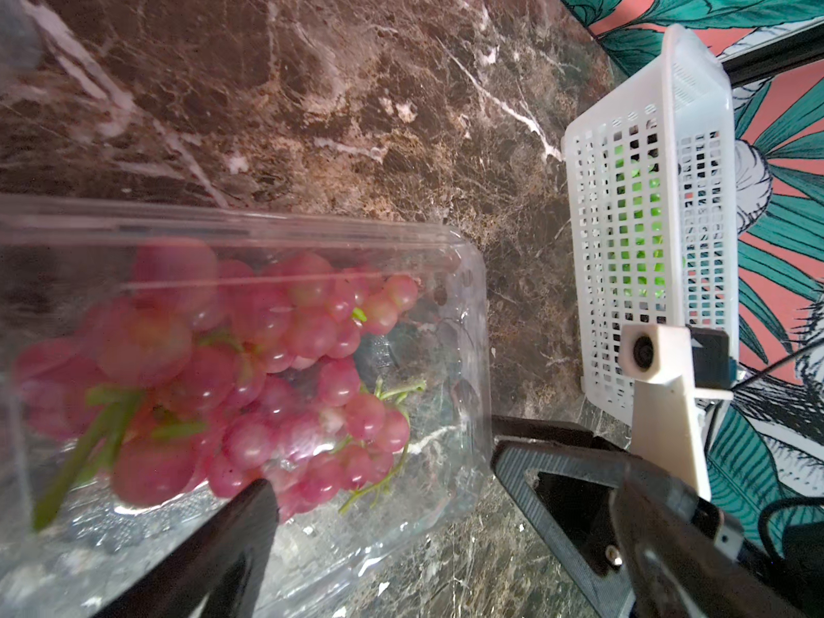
Operator: Suppose the photo fades out column by column, beginning on the left. Is the white basket located at (x=650, y=161) gone before the middle of the picture? Format: JSON
Robot: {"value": "no"}
Operator: For the shortest reach from an image edge to the container located at (x=97, y=273), should the arm enter from the left or right edge? Format: JSON
Robot: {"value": "left"}
